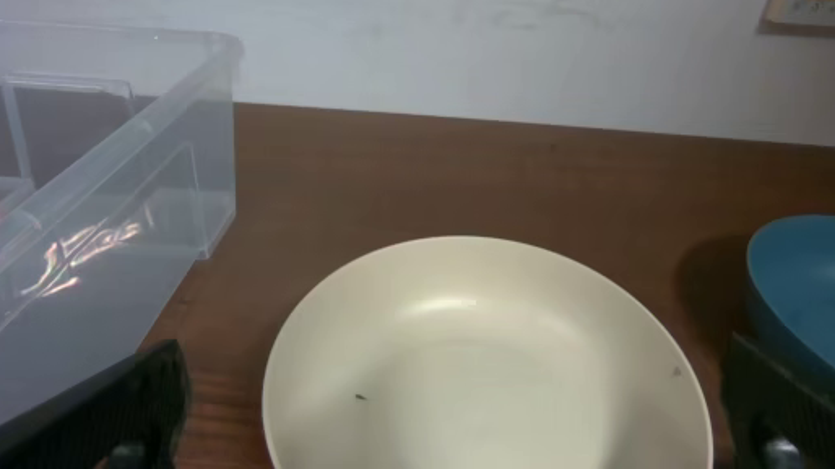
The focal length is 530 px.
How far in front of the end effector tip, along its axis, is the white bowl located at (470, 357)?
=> 0.164 metres in the pointing direction.
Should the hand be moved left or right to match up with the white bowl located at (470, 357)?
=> Looks like right.
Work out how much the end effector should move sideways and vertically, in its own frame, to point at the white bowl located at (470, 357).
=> Shift 0.015 metres right and 0.154 metres down.
